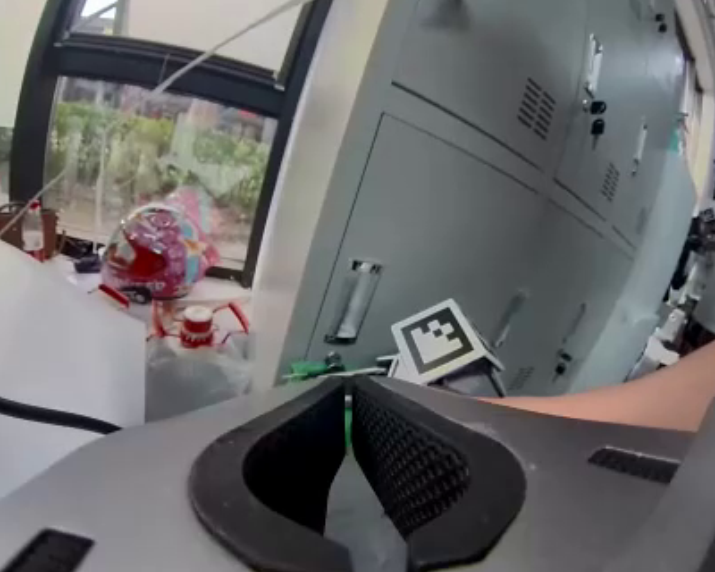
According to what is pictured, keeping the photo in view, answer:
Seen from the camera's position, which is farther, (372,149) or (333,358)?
(333,358)

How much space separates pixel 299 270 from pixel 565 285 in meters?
0.497

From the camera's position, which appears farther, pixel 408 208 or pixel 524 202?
pixel 524 202

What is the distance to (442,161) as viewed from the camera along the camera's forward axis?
259 millimetres

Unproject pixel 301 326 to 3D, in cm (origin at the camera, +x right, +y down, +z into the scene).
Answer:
(-6.1, 4.5, 29.4)

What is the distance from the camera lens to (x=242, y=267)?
36.97 inches

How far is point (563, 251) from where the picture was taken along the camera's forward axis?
0.409m

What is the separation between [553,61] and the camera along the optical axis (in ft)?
0.804

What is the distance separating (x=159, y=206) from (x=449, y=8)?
785 mm

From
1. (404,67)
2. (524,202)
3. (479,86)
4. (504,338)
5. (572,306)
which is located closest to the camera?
(404,67)

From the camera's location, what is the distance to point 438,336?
0.228m

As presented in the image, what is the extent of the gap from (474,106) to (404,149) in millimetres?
102

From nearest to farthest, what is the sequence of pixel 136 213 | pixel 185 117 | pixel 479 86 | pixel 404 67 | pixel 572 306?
1. pixel 404 67
2. pixel 479 86
3. pixel 572 306
4. pixel 136 213
5. pixel 185 117

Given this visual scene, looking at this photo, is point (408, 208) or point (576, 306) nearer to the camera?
point (408, 208)

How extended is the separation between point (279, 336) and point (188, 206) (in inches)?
31.21

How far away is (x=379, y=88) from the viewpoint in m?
0.205

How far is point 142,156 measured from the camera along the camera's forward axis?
68.7 cm

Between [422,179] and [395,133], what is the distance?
0.186ft

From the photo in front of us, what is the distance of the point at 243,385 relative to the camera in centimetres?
52.5

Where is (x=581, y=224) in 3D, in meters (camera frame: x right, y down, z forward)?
(0.404, -0.096, 0.401)

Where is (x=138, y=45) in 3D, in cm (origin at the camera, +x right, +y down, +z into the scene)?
(-66.5, -70.9, 46.4)

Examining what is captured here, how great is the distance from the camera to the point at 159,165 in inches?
28.48

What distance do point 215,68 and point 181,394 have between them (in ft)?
2.890
